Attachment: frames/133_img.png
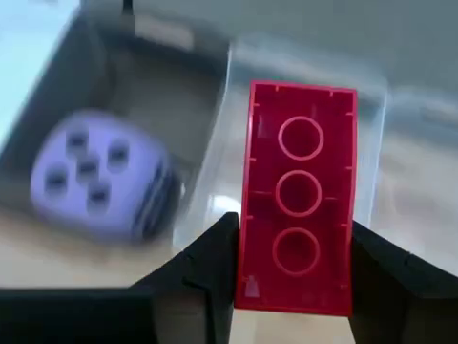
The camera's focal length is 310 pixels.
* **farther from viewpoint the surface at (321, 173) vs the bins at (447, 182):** bins at (447, 182)
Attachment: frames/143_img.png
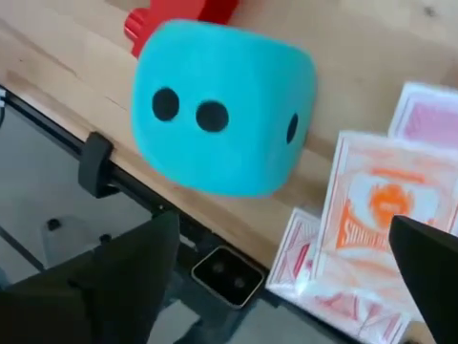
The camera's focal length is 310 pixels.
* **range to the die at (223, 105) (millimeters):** 139
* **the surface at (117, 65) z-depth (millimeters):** 271
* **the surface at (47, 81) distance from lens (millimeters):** 318
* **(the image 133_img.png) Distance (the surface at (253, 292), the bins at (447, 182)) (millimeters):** 313
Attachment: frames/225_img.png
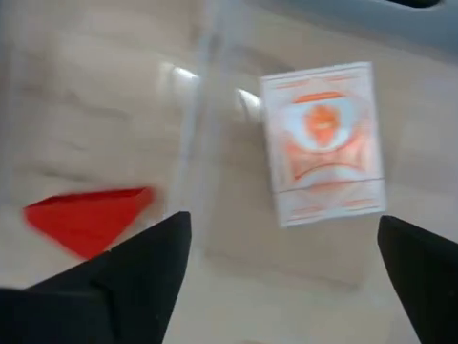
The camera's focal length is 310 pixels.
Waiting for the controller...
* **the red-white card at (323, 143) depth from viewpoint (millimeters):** 185
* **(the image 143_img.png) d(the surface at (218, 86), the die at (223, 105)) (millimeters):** 9
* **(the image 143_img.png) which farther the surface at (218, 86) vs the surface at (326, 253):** surface at (326, 253)
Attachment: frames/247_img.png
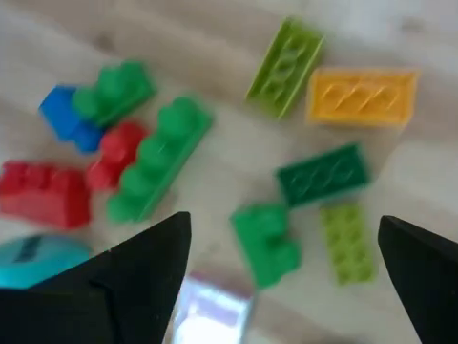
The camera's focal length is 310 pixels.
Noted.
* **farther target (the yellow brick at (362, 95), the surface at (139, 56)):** surface at (139, 56)
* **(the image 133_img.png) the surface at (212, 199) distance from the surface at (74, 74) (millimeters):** 173
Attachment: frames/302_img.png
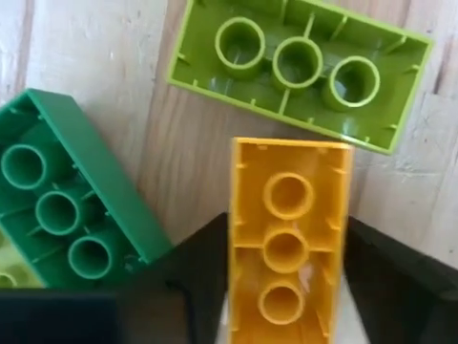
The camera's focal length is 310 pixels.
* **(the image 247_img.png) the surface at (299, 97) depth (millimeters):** 233
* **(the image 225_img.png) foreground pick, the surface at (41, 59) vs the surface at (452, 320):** surface at (452, 320)
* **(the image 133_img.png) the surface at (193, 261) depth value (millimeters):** 70
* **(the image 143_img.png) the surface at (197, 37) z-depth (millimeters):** 140
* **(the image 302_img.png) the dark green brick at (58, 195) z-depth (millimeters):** 95
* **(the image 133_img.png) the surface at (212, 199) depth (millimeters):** 314
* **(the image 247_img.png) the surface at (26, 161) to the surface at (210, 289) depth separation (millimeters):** 85
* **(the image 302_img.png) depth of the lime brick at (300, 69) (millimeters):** 100
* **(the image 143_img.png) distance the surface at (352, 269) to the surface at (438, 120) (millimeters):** 92
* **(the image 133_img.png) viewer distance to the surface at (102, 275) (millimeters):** 297
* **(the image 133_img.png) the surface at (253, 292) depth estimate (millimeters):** 86
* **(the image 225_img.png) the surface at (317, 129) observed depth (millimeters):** 185
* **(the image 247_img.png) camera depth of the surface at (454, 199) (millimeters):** 203
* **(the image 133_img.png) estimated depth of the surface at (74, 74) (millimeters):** 299
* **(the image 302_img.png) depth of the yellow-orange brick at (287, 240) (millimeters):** 90
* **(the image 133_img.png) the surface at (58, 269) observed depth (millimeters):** 300
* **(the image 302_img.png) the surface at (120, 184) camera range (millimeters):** 103
